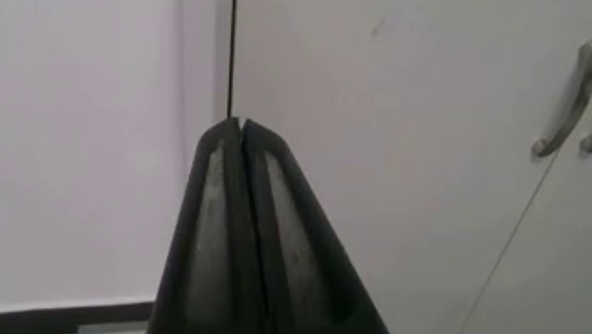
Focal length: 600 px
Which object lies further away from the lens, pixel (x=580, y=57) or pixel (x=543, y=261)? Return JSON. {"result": "pixel (x=543, y=261)"}
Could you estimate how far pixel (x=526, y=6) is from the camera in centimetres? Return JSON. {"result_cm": 40.6}
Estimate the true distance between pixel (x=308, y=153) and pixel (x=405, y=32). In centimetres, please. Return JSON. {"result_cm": 10.8}
